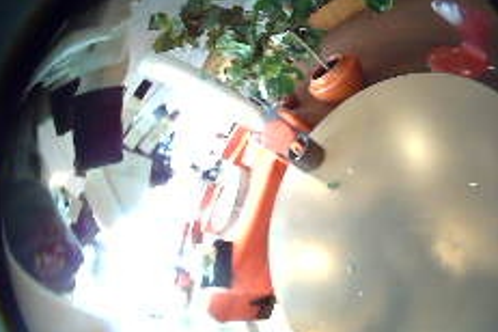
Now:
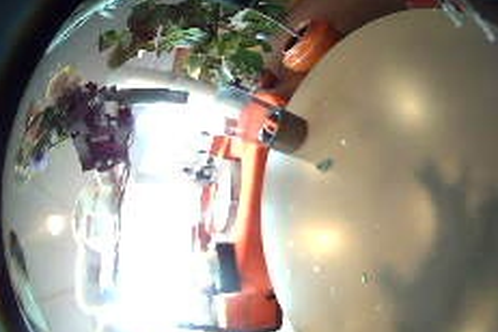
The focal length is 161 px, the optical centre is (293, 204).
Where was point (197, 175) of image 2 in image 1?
[203, 174]
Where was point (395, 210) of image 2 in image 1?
[379, 222]
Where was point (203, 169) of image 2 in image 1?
[210, 170]
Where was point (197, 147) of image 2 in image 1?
[209, 148]
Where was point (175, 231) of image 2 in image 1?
[169, 223]
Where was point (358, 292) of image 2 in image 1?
[346, 280]
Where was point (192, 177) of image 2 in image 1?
[198, 175]
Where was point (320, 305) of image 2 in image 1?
[312, 292]
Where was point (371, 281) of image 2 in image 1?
[356, 271]
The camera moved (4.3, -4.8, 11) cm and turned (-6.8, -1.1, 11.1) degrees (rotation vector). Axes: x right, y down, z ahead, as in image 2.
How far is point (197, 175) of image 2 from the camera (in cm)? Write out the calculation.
Match in image 1: (203, 174)
Lens distortion: too large to triangulate
Estimated depth ≈ 471.5 cm
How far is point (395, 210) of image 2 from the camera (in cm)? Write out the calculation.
Match in image 1: (379, 222)
Lens distortion: too large to triangulate
Estimated depth ≈ 22.8 cm
